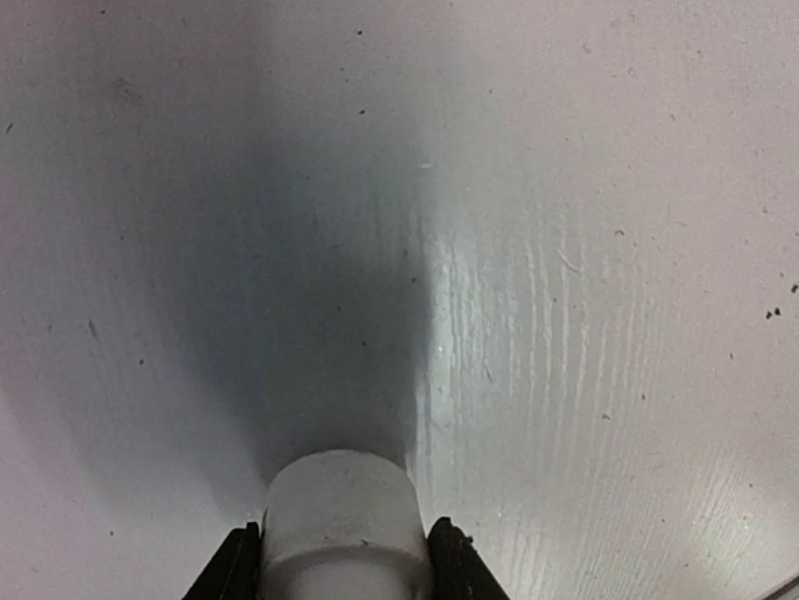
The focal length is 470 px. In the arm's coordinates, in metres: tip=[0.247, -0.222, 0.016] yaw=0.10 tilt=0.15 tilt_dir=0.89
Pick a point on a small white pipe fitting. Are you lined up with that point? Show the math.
Small white pipe fitting: pixel (344, 578)
Where the gripper would land: (344, 487)
Gap right in the image ≈ -0.003 m
Gap up in the image ≈ 0.017 m (measured in the arm's xy plane; from this camera angle, the point appears below the landing spot)
Image right, in the arm's axes = (cos(yaw), sin(yaw)) = (cos(0.10), sin(0.10)) = (0.995, 0.100)
Image up, in the arm's axes = (-sin(yaw), cos(yaw)) = (-0.100, 0.995)
Move = gap right × image right + gap up × image up = -0.003 × (0.995, 0.100) + 0.017 × (-0.100, 0.995) = (-0.005, 0.017) m
Goal = tip + move = (0.247, -0.222) + (-0.005, 0.017) = (0.242, -0.205) m
Length of the move = √((-0.005)² + 0.017²) = 0.018 m
Lined up (within 0.02 m)? 0.018 < 0.02, so yes
